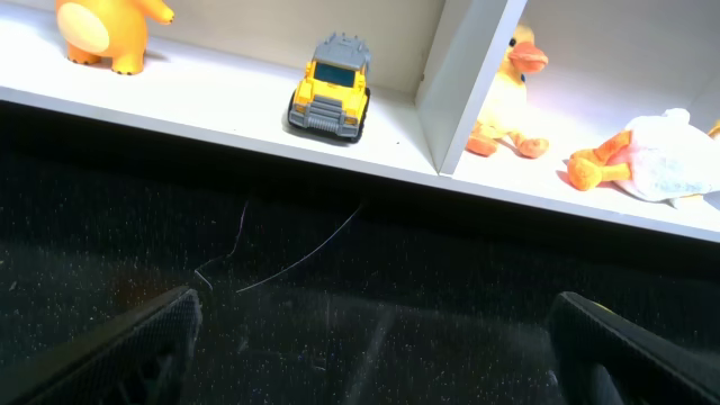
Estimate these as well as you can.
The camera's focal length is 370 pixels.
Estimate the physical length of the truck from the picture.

I'd say 0.077 meters.

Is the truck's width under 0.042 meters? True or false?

false

